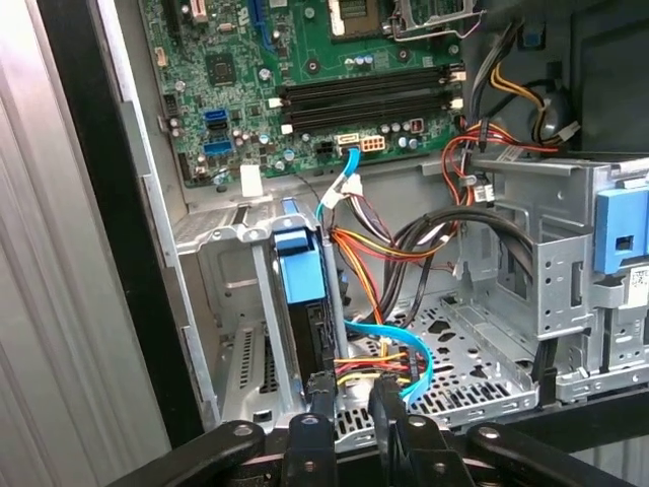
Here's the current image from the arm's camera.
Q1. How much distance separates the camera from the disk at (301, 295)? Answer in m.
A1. 0.220 m.

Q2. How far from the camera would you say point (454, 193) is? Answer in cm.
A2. 35.0 cm.

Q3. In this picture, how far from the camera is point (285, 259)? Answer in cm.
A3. 21.4 cm.

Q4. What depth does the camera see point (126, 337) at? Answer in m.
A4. 0.376 m.

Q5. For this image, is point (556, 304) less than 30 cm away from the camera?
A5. Yes.

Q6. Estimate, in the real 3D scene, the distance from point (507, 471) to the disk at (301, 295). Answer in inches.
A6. 5.6 in.

